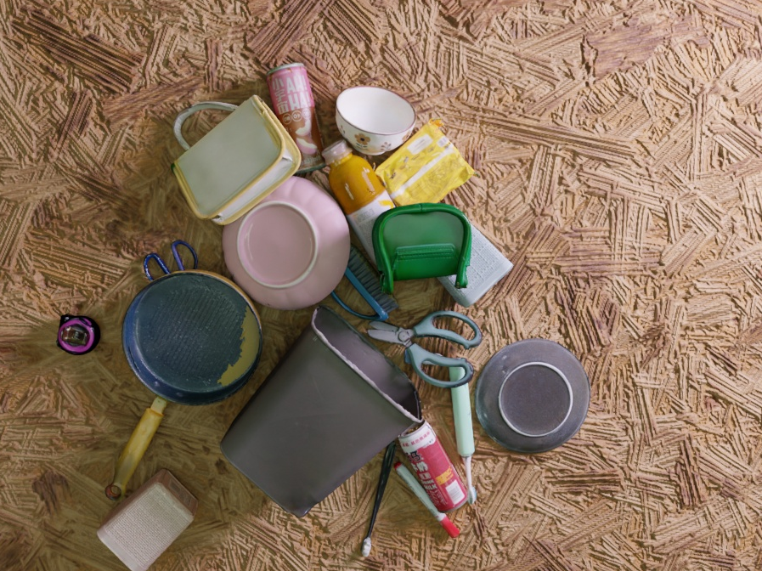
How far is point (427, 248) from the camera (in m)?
1.01
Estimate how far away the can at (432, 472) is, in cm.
115.6
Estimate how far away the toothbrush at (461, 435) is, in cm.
117.0
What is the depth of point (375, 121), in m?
1.06
